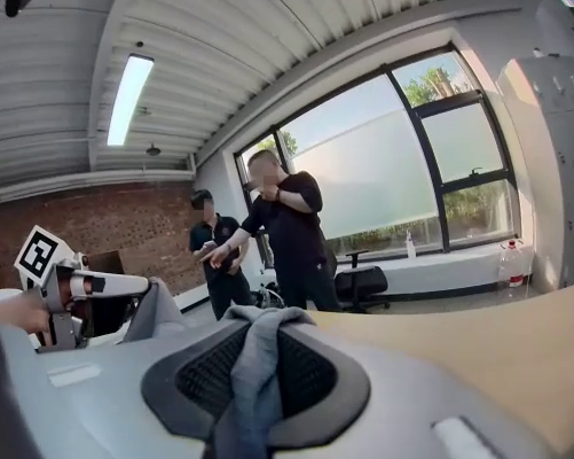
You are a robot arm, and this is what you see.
Estimate the distance between the camera and pixel (142, 217).
2.30 m
Estimate the distance between the camera and pixel (232, 189).
2.67 m
Estimate the distance between the camera and pixel (346, 236).
2.21 m
Estimate the distance between the camera and pixel (218, 101).
1.82 m
Estimate the distance between the camera and pixel (340, 185).
2.12 m
Estimate the distance between the camera and pixel (308, 109).
2.07 m
How far is pixel (221, 310) from me, looking through this camera?
1.31 m
Estimate, in the real 3D scene, the distance from pixel (308, 109) to pixel (346, 236).
1.75 m
